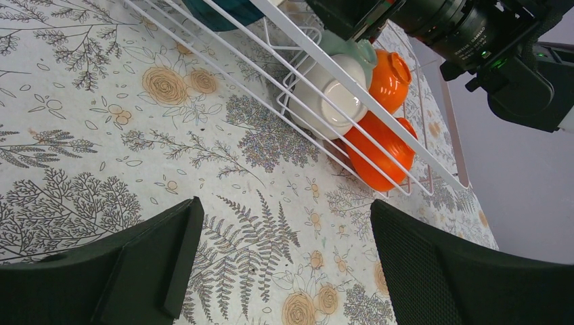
### closest to fingertips? the orange bowl at column 391, row 142 / the white bowl at column 319, row 77
the white bowl

